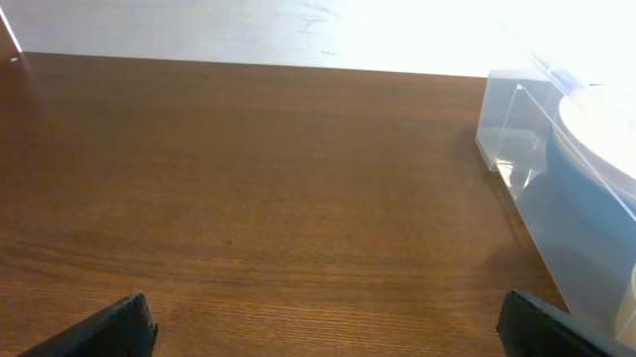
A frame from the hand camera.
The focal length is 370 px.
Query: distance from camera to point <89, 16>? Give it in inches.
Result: The camera is 23 inches from point <89, 16>.
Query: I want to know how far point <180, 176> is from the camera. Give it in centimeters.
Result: Looks like 36 centimeters.
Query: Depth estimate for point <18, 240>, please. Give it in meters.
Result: I'd say 0.29 meters.
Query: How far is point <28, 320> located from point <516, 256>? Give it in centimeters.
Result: Approximately 35 centimeters.
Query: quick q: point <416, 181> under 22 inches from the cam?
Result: yes
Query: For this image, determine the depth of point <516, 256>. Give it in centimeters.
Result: Its depth is about 28 centimeters.
